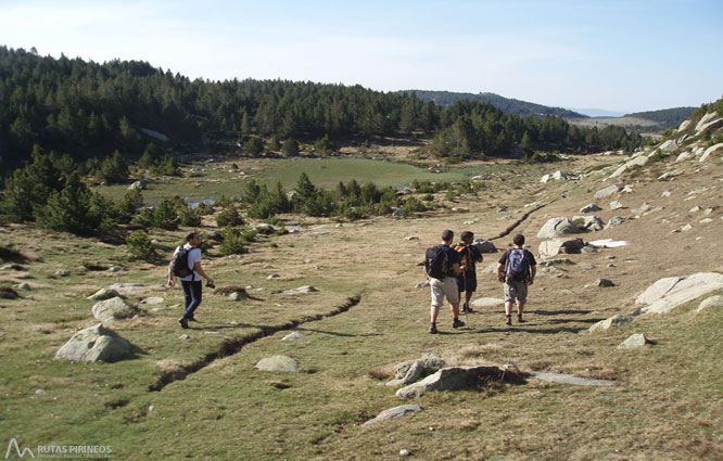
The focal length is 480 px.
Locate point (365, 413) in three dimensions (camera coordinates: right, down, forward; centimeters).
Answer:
(7, 317, 826)

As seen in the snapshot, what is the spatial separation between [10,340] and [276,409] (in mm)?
7121

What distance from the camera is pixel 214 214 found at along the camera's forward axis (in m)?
57.7

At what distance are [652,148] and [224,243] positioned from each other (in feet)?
198

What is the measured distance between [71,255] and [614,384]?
27055 mm

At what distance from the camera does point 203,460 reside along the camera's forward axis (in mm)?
6766

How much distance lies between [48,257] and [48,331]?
15.1 m

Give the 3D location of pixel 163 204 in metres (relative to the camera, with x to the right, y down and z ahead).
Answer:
(-17.74, -2.33, 42.84)

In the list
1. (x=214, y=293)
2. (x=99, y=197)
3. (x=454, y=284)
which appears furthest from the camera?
(x=99, y=197)

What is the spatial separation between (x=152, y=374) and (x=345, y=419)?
440cm

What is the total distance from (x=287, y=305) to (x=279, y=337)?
14.6 ft

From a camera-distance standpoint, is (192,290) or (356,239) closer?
(192,290)

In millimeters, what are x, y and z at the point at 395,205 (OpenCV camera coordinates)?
(4361, -3184, 61031)

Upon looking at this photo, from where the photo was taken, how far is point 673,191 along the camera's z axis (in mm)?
34281

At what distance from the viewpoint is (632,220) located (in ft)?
102

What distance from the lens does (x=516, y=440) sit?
6770 mm

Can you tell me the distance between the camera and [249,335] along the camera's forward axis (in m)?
13.2

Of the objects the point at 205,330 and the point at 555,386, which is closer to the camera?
the point at 555,386

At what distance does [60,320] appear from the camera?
528 inches

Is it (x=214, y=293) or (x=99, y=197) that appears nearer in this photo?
(x=214, y=293)

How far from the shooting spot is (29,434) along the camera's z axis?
7.20 metres

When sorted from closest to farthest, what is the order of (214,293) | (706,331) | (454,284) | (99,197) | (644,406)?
(644,406) → (706,331) → (454,284) → (214,293) → (99,197)

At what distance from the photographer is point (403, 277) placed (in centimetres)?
2441
